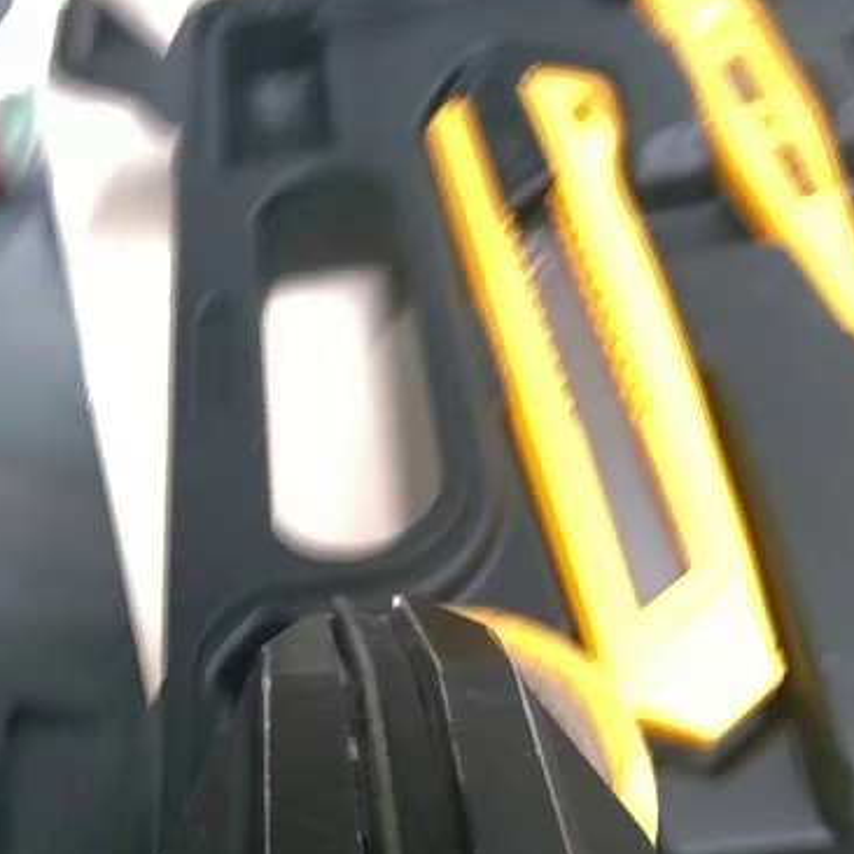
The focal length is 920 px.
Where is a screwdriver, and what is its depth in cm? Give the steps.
Location: (775, 148)
Edge pixels: (743, 213), (842, 165)
Size in the image = √((842 − 743)² + (213 − 165)²) = 110 px
Actual size ≈ 2.0 cm
Distance from the camera = focal length × actual size ÷ size in the image = 920 × 2.0 ÷ 110 = 16.7 cm
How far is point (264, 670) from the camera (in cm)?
7.7
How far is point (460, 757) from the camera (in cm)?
6.6
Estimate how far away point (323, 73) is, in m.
0.199
